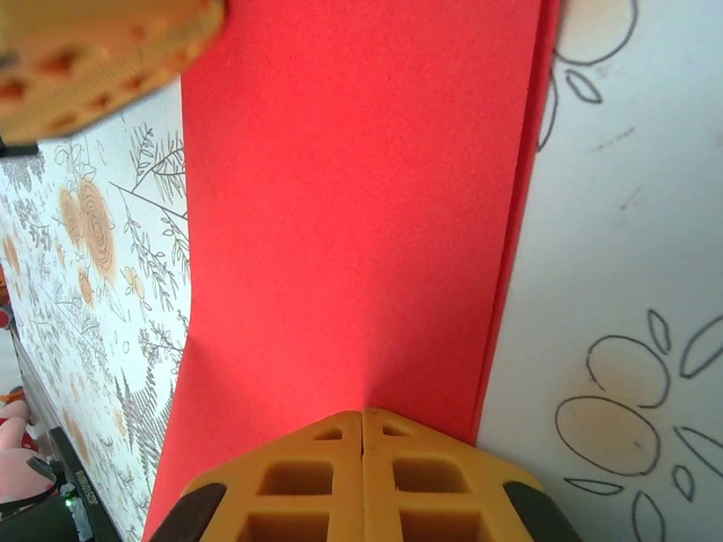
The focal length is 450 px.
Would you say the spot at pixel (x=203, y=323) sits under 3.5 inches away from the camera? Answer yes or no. No.
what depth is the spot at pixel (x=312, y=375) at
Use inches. Approximately 4 inches.
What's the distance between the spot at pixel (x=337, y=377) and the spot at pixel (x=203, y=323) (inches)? Roughly 2 inches in a straight line.
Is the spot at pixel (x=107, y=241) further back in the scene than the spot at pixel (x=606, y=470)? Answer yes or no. Yes.
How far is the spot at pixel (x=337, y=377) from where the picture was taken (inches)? It's 4 inches away.
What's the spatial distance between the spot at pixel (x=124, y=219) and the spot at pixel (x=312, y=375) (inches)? approx 4 inches
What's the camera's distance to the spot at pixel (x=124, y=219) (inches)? It's 7 inches away.
